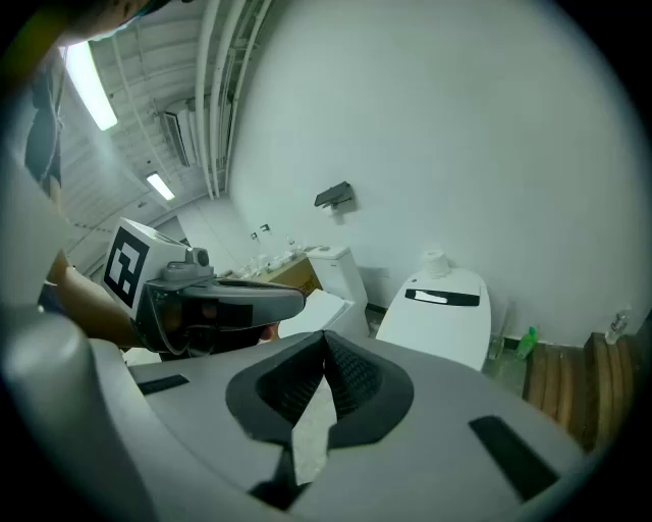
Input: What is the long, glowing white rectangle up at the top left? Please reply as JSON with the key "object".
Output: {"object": "ceiling light"}
Input: Which is the far one, the surface at x=324, y=125 or the surface at x=203, y=194?
Output: The surface at x=203, y=194.
Input: Tell me how far into the scene the spot seen at x=443, y=311 sits, measured from the camera.
Output: About 46.3 centimetres.
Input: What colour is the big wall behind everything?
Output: The wall is white, with a slightly greenish tint.
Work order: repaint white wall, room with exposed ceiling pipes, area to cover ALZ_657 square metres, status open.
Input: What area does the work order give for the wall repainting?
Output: The work order gives an area of ALZ_657 square metres.
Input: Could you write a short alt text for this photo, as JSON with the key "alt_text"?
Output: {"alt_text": "Fisheye view over a grey gripper in a white-walled room, with a second device carrying a black-and-white square marker on the left"}
Input: Which is the more distant of the surface at x=213, y=208 and the surface at x=403, y=149?
Output: The surface at x=213, y=208.
